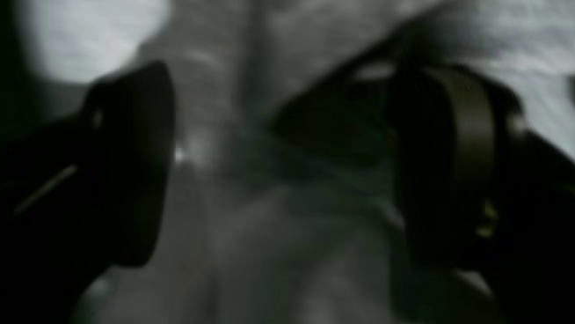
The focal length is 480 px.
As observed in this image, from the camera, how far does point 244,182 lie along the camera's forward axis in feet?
0.491

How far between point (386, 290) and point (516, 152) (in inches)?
3.56

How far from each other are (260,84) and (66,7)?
0.064m

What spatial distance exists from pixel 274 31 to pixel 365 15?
0.026 metres

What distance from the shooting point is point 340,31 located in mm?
131

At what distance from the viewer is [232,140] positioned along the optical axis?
0.144 metres

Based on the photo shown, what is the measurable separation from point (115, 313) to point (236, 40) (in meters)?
0.099

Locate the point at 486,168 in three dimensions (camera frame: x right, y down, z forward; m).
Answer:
(0.031, 0.001, 0.075)

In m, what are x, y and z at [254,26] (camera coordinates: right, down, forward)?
(-0.009, -0.039, 0.135)

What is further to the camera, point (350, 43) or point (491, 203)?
point (350, 43)

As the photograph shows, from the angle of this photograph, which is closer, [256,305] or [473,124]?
[473,124]

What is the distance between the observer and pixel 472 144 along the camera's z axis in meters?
0.074

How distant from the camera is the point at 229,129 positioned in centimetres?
14.3

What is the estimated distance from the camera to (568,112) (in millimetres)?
128

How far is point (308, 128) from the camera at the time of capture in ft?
0.451

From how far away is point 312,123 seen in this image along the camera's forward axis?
0.136 meters

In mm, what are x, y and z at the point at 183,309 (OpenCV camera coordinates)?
(-34, 48, 160)

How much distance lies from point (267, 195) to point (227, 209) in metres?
0.014

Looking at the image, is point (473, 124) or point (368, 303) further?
point (368, 303)

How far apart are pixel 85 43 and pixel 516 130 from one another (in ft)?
0.405

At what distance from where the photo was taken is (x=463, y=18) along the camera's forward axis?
0.126 metres
